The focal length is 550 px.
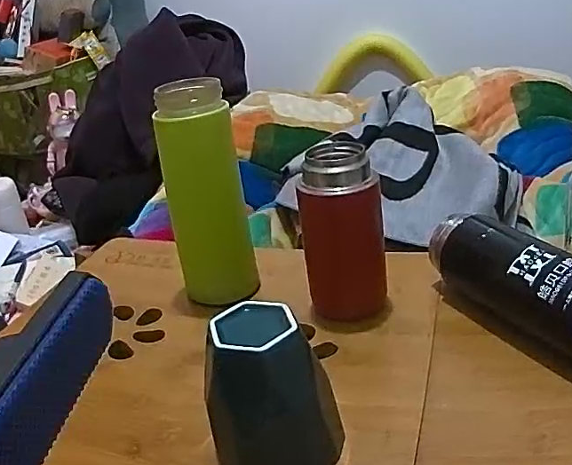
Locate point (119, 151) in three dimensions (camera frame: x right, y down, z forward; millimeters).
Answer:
(-369, -168, 1165)

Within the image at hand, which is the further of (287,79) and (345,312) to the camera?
(287,79)

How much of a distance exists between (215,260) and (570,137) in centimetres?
69.5

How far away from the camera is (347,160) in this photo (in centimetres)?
37.5

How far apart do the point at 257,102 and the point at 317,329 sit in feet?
2.645

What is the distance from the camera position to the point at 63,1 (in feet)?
6.076

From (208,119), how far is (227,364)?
0.671 feet

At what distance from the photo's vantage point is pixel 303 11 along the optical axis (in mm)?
1853

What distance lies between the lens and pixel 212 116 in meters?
0.402

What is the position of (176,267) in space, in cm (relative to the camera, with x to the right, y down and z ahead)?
(-10.7, 3.6, 53.2)

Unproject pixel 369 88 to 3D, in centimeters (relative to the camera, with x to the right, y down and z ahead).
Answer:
(30.1, -51.8, 191.7)

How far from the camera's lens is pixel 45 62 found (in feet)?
5.718

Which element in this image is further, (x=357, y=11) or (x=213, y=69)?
(x=357, y=11)

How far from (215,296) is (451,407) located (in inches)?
8.57

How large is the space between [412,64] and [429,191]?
4.237ft

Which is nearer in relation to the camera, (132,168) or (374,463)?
(374,463)

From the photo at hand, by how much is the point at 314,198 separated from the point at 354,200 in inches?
1.09

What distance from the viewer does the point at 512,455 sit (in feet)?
0.904

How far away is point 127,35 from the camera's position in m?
1.914

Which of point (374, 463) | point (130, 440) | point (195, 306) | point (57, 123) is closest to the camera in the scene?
point (374, 463)

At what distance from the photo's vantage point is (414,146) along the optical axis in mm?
733

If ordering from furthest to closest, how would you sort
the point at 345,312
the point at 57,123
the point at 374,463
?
the point at 57,123, the point at 345,312, the point at 374,463

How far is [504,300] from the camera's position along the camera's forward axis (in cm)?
35.9
